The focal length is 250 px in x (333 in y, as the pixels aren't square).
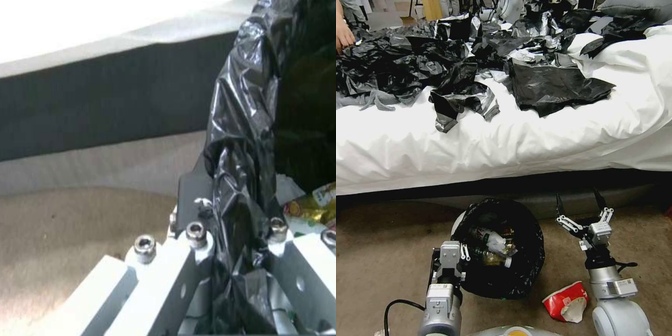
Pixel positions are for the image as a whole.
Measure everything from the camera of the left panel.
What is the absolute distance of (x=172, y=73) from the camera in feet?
1.145

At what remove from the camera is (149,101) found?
37.7 centimetres

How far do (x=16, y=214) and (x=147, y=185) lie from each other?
0.348m

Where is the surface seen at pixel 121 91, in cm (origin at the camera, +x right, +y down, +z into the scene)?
(-6.6, -8.2, 36.4)

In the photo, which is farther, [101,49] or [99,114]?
[99,114]

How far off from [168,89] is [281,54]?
262 mm

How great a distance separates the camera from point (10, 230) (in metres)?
0.638

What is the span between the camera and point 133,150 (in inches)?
21.54

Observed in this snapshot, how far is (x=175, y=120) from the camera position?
15.86 inches

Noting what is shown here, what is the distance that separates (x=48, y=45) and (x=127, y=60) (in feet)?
0.298

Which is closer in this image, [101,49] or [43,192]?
[101,49]

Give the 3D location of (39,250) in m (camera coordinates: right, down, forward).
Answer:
(-0.291, 0.141, 0.587)

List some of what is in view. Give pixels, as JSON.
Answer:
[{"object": "liner", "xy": [240, 154]}]

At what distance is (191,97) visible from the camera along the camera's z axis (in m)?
0.375

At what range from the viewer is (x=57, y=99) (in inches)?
14.48

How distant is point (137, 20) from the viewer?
0.293 m

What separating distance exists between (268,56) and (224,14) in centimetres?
22.3

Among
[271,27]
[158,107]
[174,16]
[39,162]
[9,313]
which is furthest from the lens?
[39,162]
